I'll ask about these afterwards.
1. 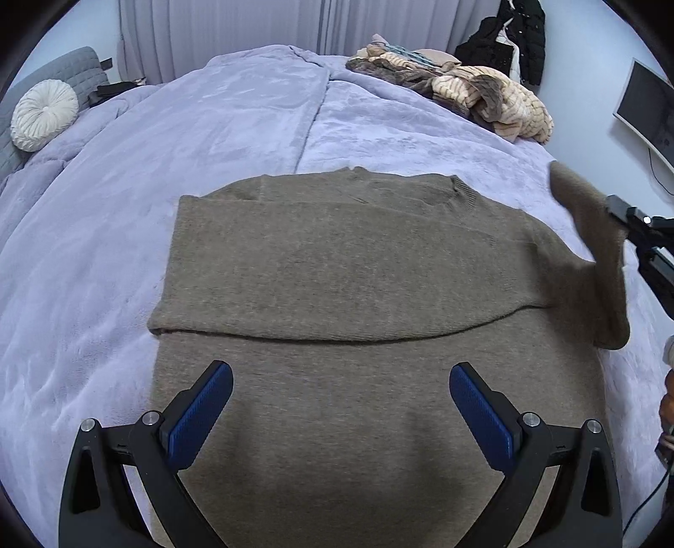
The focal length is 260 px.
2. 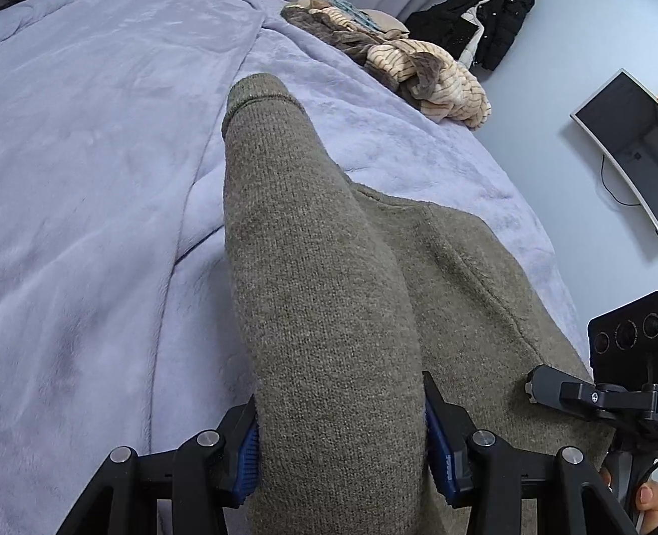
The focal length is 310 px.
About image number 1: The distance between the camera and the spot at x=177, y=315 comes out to 15.4cm.
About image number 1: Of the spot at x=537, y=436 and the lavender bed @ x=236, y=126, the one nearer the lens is the spot at x=537, y=436.
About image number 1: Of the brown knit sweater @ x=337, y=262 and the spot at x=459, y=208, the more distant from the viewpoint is the spot at x=459, y=208.
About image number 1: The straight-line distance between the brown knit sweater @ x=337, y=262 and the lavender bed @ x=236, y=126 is 30.9cm.
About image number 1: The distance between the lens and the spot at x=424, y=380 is 16.3cm.
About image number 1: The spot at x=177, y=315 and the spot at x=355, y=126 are 37.3cm apart.
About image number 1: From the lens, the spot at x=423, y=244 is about 22.4cm away.
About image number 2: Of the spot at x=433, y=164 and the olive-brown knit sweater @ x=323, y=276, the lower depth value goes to the olive-brown knit sweater @ x=323, y=276.
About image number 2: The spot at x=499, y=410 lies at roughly 11.3cm from the camera.
